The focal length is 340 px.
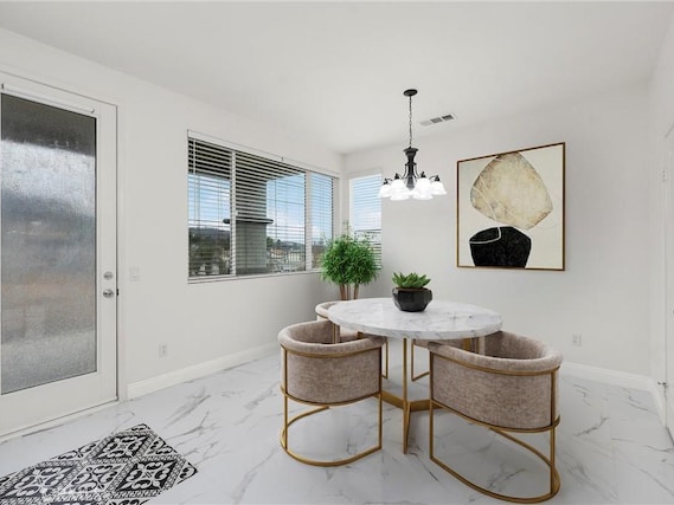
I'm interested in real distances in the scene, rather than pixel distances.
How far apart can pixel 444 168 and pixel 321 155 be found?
166cm

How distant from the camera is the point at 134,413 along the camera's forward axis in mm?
2551

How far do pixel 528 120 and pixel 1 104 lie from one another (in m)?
4.44

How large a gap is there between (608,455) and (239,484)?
7.07 feet

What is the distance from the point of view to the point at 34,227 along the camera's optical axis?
231cm

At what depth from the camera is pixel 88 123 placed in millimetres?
2574

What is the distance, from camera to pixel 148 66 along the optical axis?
2656 millimetres

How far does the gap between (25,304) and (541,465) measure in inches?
134

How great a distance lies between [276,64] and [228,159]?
4.24ft

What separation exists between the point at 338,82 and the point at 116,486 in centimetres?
315

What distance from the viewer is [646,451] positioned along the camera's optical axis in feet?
7.08

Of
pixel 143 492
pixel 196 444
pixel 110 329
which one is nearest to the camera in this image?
pixel 143 492

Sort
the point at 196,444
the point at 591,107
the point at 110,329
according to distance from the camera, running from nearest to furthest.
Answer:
the point at 196,444
the point at 110,329
the point at 591,107

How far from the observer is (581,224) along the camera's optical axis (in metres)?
3.33

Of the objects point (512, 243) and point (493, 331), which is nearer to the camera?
point (493, 331)

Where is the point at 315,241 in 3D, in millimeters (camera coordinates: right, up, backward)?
(-304, 150, -4778)

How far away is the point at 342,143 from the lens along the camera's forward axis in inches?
181

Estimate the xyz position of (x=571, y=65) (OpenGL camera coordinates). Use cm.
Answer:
(181, 145, -271)

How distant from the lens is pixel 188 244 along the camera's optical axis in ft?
10.7

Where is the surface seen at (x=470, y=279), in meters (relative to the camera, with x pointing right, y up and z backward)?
(1.54, -0.31, -3.99)

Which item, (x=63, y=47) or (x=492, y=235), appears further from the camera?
(x=492, y=235)

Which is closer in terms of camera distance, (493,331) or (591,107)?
(493,331)

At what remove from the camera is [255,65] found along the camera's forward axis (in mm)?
2640
